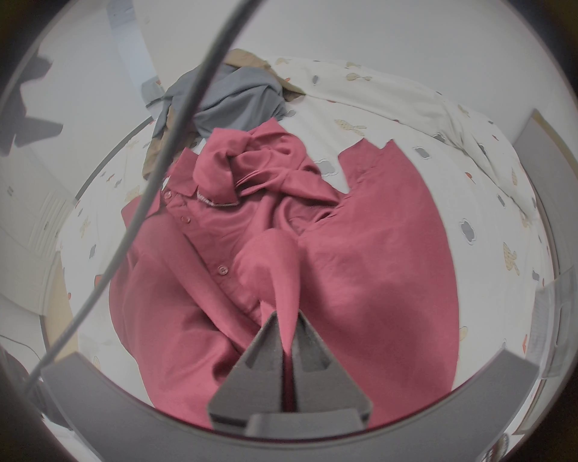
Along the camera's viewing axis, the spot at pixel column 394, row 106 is 12.3 in out.
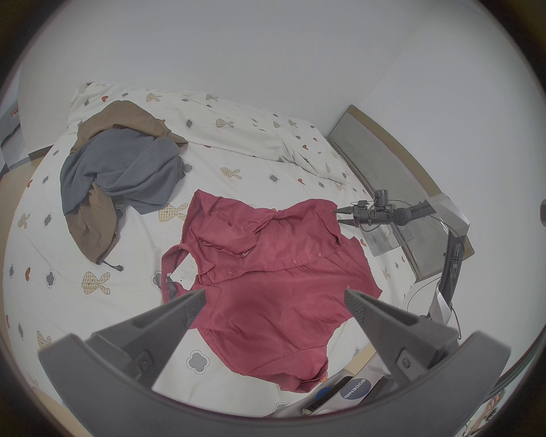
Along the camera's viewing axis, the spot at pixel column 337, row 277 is 16.4 in out.
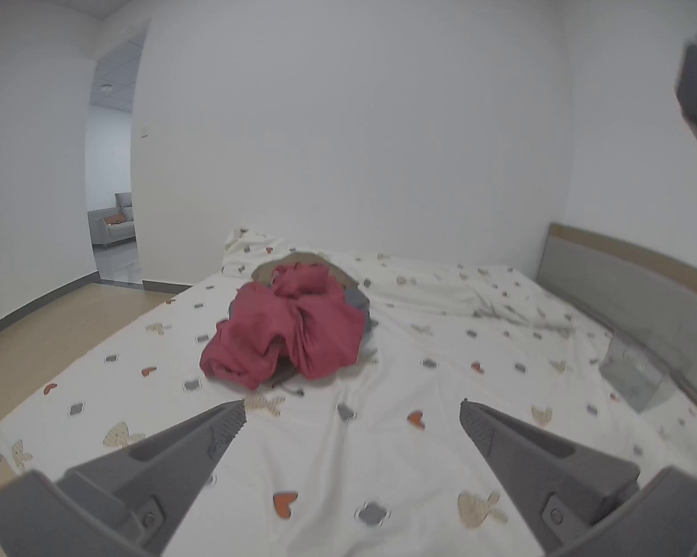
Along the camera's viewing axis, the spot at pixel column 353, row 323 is 19.6 in out.
